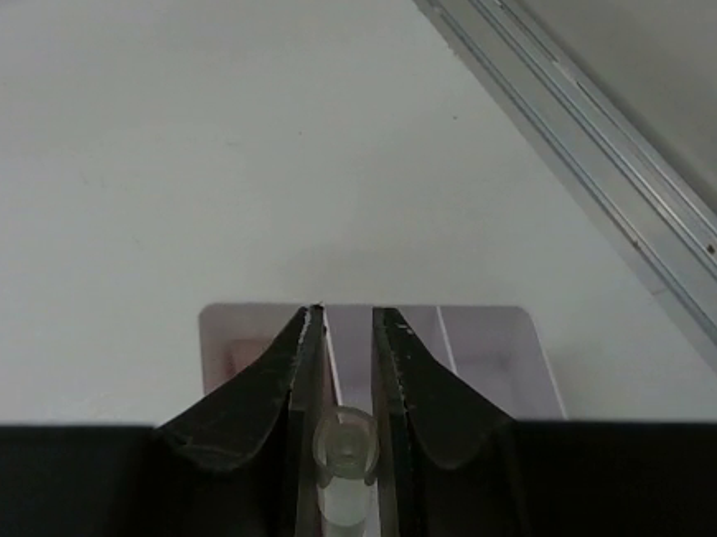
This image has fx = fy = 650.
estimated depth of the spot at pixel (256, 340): 261 mm
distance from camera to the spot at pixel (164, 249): 398 mm
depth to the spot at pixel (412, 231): 404 mm
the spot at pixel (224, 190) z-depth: 417 mm
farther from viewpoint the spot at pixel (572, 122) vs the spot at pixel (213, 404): the spot at pixel (572, 122)
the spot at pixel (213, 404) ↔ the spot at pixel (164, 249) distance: 326 mm
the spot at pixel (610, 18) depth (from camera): 487 mm
